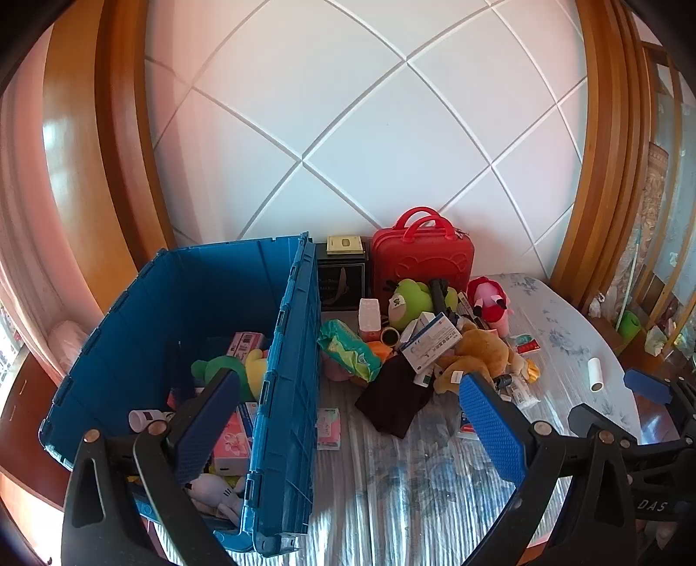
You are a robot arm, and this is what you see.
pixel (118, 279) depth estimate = 25 inches
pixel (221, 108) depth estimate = 21 inches
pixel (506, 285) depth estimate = 36 inches
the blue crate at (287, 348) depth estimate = 13 inches
